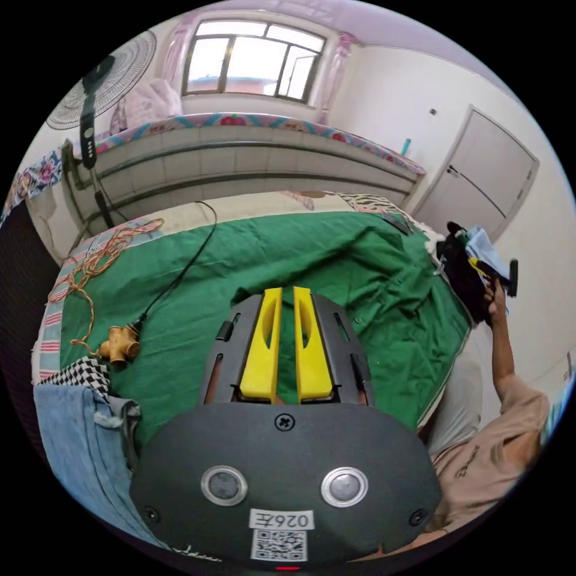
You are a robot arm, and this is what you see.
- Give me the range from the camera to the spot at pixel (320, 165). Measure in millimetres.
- Its depth is about 1085 mm.
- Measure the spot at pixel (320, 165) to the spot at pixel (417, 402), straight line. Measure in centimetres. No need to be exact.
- My estimate is 149 cm.
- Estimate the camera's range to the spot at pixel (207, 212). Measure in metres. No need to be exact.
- Depth: 0.51 m.
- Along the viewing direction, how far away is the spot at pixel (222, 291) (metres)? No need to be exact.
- About 0.36 m.
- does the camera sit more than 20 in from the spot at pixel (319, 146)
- yes
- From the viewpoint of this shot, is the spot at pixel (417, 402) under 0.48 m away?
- yes
